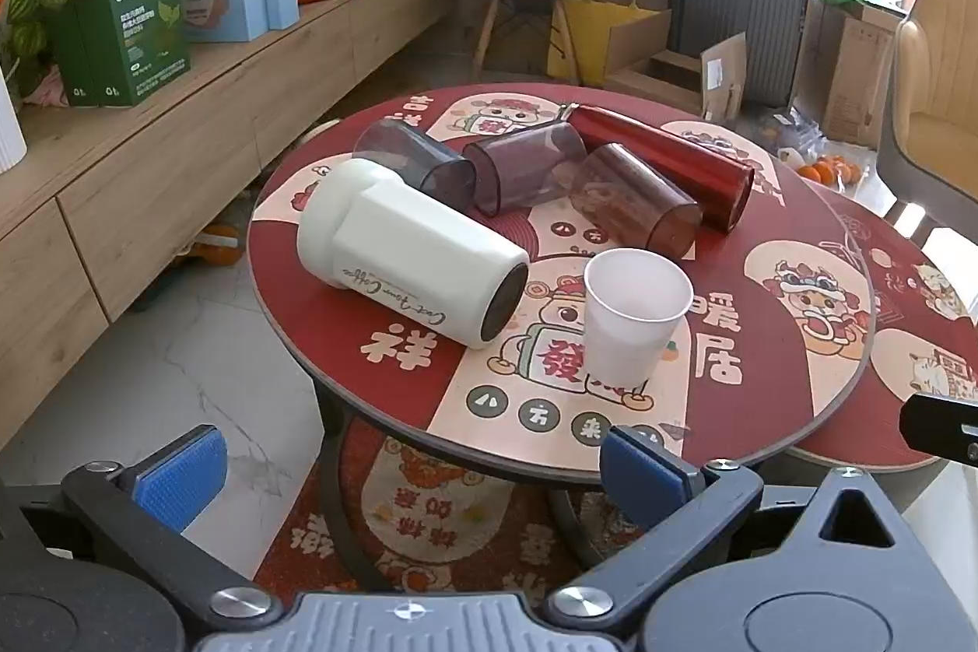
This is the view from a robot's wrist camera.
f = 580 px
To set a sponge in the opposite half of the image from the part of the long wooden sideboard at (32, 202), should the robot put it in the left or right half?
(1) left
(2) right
(2) right
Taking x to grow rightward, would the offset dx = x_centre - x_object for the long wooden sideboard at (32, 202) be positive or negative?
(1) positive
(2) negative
(1) positive
